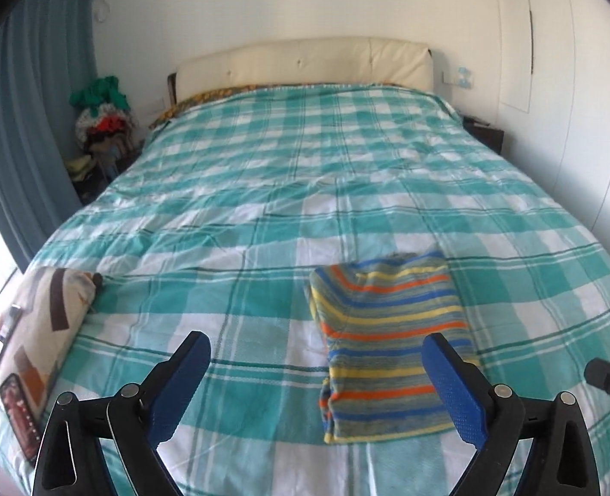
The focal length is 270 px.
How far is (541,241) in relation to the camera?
400mm

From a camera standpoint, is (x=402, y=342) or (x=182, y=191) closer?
(x=402, y=342)

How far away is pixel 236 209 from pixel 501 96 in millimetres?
2059

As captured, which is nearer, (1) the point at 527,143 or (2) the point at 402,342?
(2) the point at 402,342

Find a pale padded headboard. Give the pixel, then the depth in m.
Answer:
(305,66), 1.266 m

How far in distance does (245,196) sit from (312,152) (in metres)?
0.37

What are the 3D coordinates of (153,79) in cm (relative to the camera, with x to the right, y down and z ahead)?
(-112.6, -125.5, 143.4)

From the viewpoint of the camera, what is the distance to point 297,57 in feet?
4.09

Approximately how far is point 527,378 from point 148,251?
71.8 cm

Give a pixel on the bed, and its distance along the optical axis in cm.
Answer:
[275, 188], 67.4 cm

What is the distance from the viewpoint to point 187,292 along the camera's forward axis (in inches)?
15.94

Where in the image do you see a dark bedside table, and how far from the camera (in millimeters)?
[488, 135], 1251 millimeters

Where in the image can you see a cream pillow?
[31, 331]

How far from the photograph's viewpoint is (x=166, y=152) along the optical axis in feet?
3.76

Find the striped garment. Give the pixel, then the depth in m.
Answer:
(386, 343), 0.289 m

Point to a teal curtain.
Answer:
(21, 116)

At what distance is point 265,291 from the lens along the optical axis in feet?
1.29

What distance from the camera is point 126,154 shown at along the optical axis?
1610 millimetres

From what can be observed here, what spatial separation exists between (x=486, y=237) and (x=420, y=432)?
393 mm

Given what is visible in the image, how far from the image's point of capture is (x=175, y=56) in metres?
1.34

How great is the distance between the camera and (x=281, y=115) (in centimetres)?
119.6

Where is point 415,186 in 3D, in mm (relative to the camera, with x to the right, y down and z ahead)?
(281, -160, 625)

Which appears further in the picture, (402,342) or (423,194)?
(423,194)
